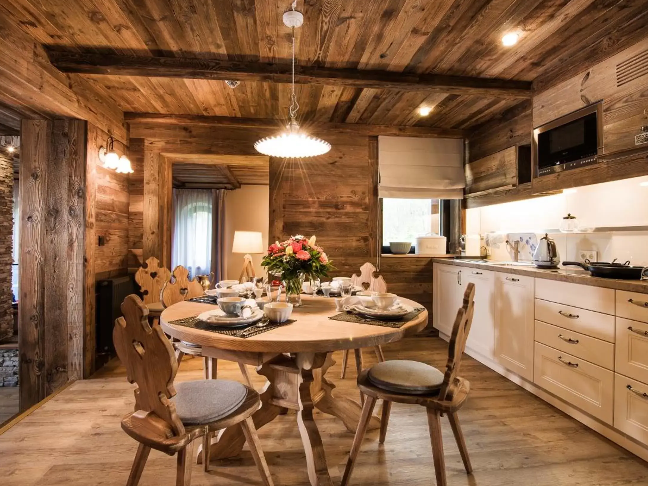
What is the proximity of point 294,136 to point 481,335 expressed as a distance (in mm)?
2406

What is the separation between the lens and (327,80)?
287 cm

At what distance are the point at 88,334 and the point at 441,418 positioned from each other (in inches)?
112

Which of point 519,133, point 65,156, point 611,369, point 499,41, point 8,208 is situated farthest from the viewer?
point 8,208

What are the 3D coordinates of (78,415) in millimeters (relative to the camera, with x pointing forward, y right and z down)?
(2315, -1587, 1109)

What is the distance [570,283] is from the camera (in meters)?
2.29

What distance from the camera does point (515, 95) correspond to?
10.3ft

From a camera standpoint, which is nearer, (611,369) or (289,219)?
(611,369)

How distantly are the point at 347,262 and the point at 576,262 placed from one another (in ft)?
7.26

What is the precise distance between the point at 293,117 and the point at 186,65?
92 centimetres

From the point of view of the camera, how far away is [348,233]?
4.28 meters

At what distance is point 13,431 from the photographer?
2.11m

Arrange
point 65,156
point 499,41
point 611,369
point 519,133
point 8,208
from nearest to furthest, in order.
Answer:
1. point 611,369
2. point 499,41
3. point 65,156
4. point 519,133
5. point 8,208

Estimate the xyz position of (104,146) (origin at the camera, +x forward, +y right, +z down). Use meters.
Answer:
(3.33, -2.04, -0.90)

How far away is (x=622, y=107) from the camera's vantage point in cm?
235

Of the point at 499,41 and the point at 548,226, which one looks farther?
the point at 548,226

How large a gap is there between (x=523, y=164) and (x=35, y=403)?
190 inches

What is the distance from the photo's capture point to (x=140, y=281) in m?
3.14

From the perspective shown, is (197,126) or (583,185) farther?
(197,126)

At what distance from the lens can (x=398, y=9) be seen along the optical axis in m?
2.12

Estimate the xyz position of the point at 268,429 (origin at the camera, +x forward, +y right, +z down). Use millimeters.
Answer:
(2198, -342, 1127)

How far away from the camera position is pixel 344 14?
2.17 m

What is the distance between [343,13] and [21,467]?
9.78 feet
